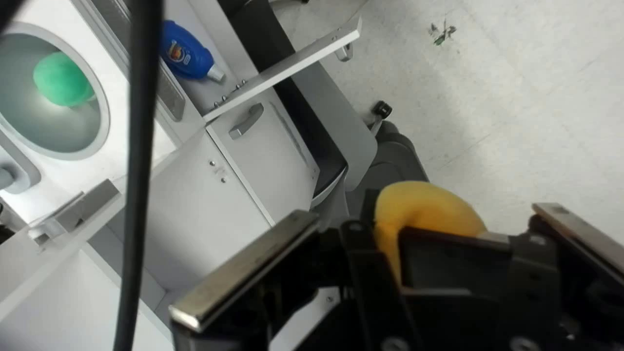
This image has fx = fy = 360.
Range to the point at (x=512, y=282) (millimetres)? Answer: Approximately 90 millimetres.
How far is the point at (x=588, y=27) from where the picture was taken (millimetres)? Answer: Looks like 1061 millimetres.
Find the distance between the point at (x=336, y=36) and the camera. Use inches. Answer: Close to 18.8 inches.
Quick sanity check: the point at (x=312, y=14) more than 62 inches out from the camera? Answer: no
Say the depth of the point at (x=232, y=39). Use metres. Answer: The depth is 0.690 metres.
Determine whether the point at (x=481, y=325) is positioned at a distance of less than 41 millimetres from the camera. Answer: no
